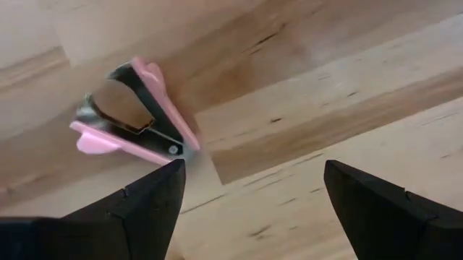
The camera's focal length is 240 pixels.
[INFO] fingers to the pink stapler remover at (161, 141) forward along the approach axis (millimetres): 15
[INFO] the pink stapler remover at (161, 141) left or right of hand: left
